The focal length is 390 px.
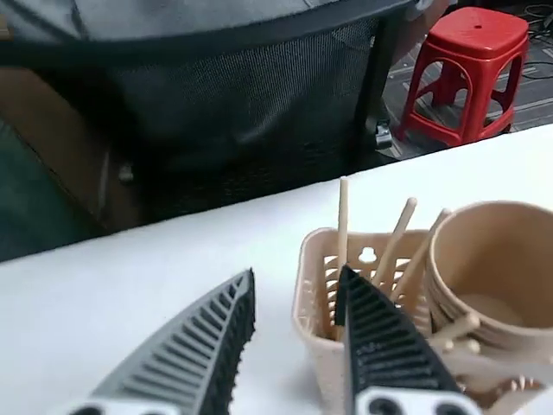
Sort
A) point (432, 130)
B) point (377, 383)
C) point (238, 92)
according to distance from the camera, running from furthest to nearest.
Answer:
point (432, 130), point (238, 92), point (377, 383)

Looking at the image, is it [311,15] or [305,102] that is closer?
[311,15]

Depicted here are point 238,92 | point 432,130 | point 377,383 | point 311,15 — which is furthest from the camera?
point 432,130

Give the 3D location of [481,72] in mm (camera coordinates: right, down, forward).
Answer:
(506, -310, 934)

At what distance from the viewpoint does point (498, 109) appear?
1142 mm

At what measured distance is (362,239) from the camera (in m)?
0.240

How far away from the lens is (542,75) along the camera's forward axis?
1232 millimetres

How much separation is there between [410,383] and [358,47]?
433 millimetres

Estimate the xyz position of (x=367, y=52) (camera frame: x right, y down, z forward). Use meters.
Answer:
(0.116, -0.176, 0.461)

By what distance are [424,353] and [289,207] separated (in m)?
0.329

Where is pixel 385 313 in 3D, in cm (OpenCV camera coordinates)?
(3.1, 2.9, 10.4)

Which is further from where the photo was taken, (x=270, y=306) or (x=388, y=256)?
(x=270, y=306)

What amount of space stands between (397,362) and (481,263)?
169 mm

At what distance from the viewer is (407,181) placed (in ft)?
1.376

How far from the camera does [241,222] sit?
41.3 cm

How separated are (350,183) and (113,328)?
27.5cm

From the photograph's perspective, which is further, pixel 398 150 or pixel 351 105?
pixel 398 150

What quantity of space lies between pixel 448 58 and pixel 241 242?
0.840m

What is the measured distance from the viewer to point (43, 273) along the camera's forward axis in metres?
0.403

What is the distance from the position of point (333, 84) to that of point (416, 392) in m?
0.451

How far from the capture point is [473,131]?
101.9 cm

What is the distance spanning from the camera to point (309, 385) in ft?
1.031

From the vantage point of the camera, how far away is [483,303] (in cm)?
23.6
